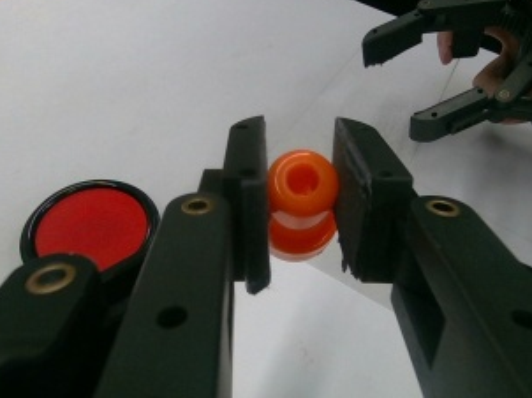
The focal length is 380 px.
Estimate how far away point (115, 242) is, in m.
0.200
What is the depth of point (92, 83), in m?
0.292
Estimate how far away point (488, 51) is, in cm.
42.5
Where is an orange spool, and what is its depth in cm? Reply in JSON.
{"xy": [302, 176], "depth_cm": 10.5}
